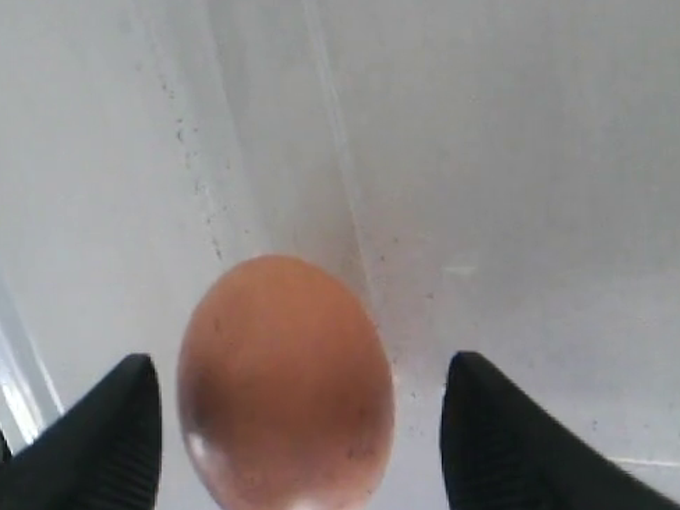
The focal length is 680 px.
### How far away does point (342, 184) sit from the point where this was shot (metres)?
Approximately 0.140m.

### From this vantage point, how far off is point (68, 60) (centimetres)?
I'd say 14.9cm.

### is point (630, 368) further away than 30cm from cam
no

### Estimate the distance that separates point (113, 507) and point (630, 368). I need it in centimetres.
About 9.9cm, straight-line.

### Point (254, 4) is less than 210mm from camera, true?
yes

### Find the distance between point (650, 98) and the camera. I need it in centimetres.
Looks like 11.5cm.

